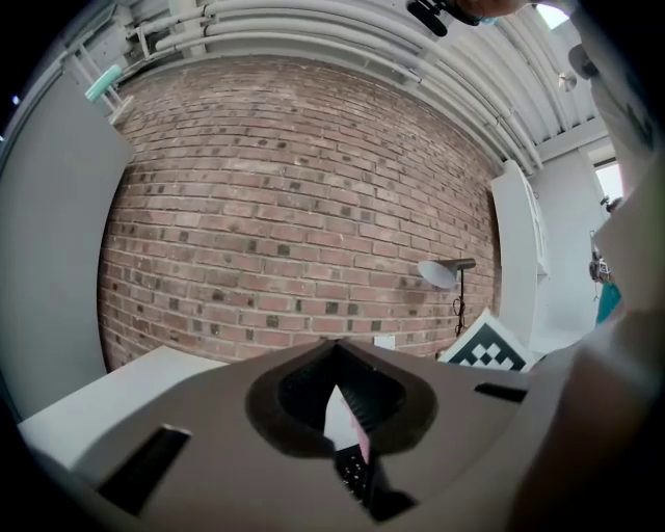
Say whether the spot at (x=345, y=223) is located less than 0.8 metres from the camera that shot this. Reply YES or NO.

YES

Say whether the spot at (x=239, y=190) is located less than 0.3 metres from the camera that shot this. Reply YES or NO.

NO

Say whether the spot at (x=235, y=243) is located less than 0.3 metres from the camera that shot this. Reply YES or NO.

NO

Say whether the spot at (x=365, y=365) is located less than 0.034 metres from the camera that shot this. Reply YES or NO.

NO

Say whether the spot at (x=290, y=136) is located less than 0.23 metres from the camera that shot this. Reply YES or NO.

NO

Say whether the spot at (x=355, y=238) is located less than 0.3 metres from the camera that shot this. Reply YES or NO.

NO

